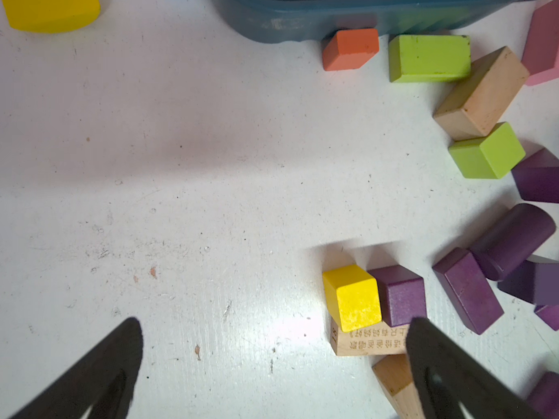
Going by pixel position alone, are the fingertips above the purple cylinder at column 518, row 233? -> No.
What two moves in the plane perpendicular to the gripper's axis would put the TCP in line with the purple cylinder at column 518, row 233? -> 18.5 cm right / 4.0 cm down.
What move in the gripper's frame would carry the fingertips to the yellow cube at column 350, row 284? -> 5.1 cm right / 5.2 cm down / 7.1 cm forward.
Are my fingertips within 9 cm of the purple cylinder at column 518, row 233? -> No.
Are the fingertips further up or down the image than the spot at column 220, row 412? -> Up.
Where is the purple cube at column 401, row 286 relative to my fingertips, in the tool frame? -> 8.8 cm right / 5.9 cm down / 7.5 cm forward.
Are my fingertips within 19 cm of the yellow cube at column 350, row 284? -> Yes.
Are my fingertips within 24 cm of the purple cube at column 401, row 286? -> Yes.
